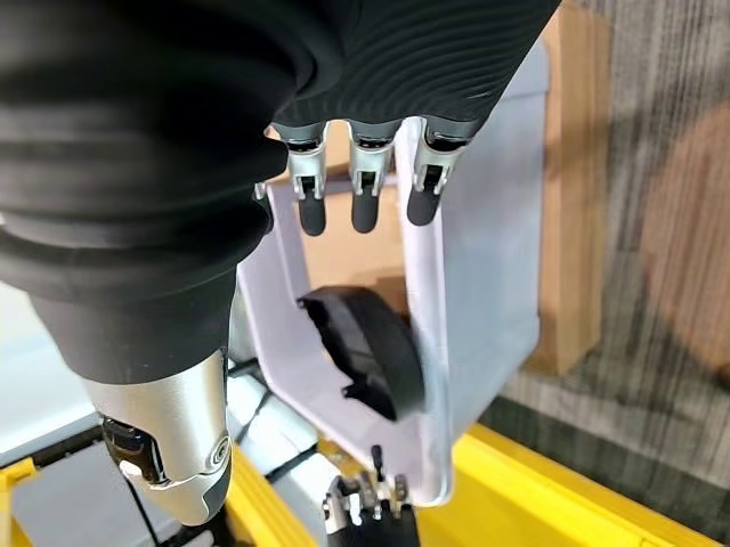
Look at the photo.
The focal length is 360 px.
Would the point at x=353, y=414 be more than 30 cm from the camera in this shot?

Yes.

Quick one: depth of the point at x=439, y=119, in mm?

Relative to the camera, the point at x=439, y=119 sits at a depth of 106 mm.

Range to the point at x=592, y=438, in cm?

The camera is separated from the point at x=592, y=438 by 73.1 cm.

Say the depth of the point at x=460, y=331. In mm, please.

The point at x=460, y=331 is at a depth of 345 mm.

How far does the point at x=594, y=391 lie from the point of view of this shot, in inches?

The distance from the camera to the point at x=594, y=391 is 27.4 in.

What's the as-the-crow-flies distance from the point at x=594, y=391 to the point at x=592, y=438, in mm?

The 3D distance between the point at x=594, y=391 and the point at x=592, y=438 comes to 113 mm.

